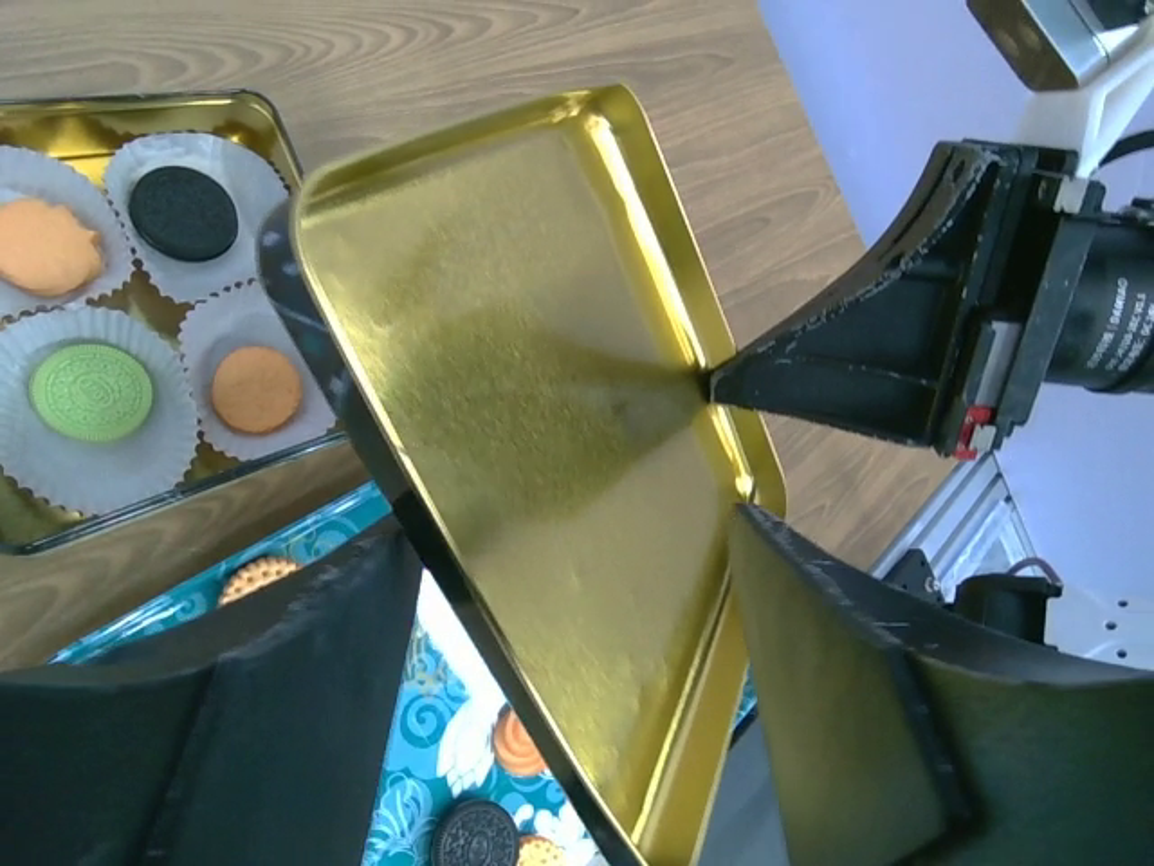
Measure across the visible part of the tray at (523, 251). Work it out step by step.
True span ~ 18.2 cm
Edges: (430, 136), (704, 823)
Apparent span = sqrt((704 - 430)**2 + (823 - 136)**2) = 740 px
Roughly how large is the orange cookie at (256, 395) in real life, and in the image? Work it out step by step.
True span ~ 4.4 cm
Edges: (256, 347), (256, 433)
Apparent span = 433 - 347 = 86 px
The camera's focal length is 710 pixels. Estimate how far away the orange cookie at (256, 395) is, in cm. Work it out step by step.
Depth = focal length * true span / apparent span = 710 * 4.4 / 86 = 36.3 cm
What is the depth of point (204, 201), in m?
0.344
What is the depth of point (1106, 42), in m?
0.206
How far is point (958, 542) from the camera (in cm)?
71.7
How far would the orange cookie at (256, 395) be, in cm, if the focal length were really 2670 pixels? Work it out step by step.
Depth = focal length * true span / apparent span = 2670 * 4.4 / 86 = 136.6 cm
